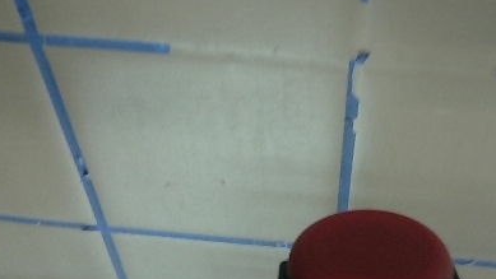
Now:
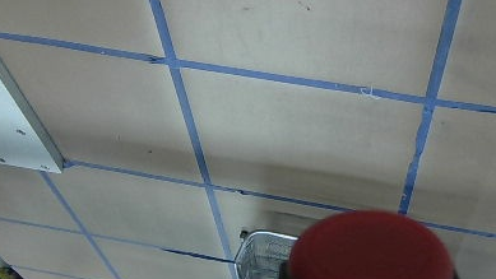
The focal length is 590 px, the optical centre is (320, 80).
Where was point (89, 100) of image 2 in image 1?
[25, 264]
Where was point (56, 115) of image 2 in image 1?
out of view
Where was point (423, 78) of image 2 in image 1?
hidden
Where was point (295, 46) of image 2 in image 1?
[214, 212]
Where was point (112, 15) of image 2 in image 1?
[47, 193]
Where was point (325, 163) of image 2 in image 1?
out of view
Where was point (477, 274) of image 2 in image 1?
out of view
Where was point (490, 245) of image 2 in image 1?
out of view
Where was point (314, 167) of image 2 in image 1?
out of view
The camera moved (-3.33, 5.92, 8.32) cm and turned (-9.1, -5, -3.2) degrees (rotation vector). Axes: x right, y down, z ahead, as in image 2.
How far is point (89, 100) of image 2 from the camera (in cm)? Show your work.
Match in image 1: (25, 264)
Lens distortion: small
Corrected for the turn = (25, 264) rotated by (9.1, 5, 3.2) degrees = (89, 146)
Shift in y = 146 - 100 = 46 px
Pixels from centre = 146 - 80 = 66 px
Depth = (focal length * move down - pixels from centre * move ahead) / shift = (590 * 5.92 - 66 * 8.32) / 46 = (3492.8 - 549.12) / 46 = 2943.68 / 46 = 64.0 cm
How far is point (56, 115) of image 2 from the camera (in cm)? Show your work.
Match in image 1: out of view, so can't triangulate
Depth by eye ~ 66.7 cm
